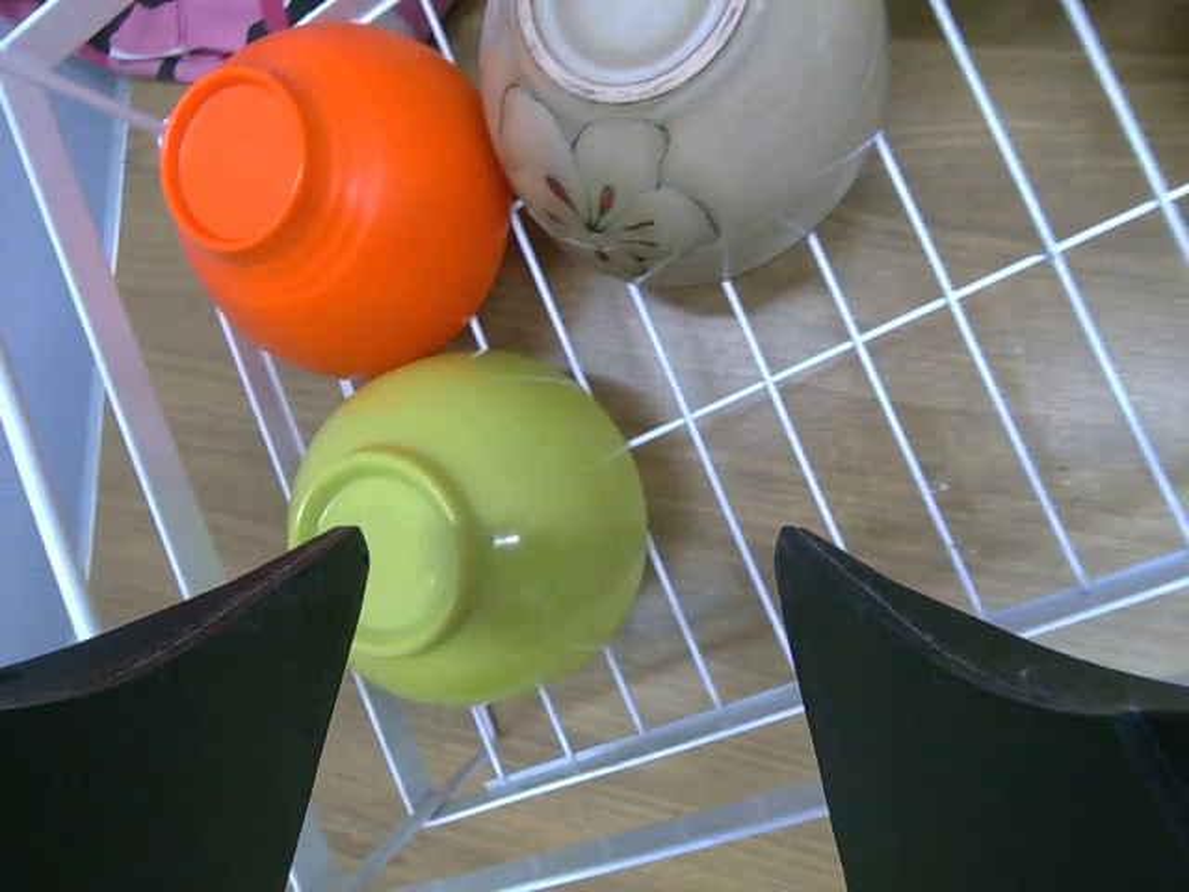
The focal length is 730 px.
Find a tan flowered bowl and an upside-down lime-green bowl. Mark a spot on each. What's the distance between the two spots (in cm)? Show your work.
Tan flowered bowl: at (686, 114), depth ≈ 15.7 cm
Upside-down lime-green bowl: at (474, 519), depth ≈ 17.8 cm
Difference across the image ≈ 10.2 cm
Depth difference = 17.8 - 15.7 = 2.1 cm
Distance = sqrt(difference across the image^2 + depth difference^2) = sqrt(10.2^2 + 2.1^2) = 10.4 cm
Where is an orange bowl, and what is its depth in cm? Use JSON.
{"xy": [326, 186], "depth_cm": 19.0}
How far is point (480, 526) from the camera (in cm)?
17.8
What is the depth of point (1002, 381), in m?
0.232
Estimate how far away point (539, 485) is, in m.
0.189
